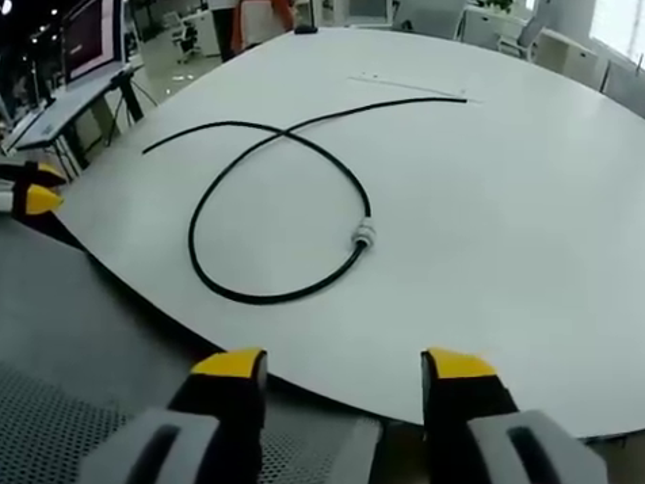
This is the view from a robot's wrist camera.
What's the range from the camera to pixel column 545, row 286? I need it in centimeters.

Depth: 22.8 cm.

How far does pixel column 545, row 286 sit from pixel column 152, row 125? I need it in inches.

Just about 29.1 in.

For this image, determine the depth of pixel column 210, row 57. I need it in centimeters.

343.2 cm or so.

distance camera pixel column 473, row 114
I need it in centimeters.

Maybe 43.2 cm.

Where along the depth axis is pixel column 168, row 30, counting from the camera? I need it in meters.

It's about 3.298 m away.

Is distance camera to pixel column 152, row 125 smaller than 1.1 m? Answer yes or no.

Yes

